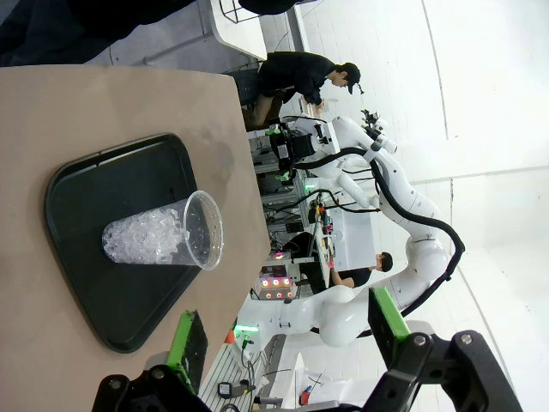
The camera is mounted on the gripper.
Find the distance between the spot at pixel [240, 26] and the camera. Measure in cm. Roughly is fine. 93 cm
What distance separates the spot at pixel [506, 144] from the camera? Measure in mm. 3319 mm
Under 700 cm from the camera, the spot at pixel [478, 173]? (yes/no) yes
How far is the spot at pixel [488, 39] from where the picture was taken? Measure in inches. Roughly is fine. 111 in
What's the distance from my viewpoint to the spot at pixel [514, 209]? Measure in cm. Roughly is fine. 362 cm
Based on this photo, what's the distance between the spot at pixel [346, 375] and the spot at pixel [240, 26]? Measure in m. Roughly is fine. 3.06 m
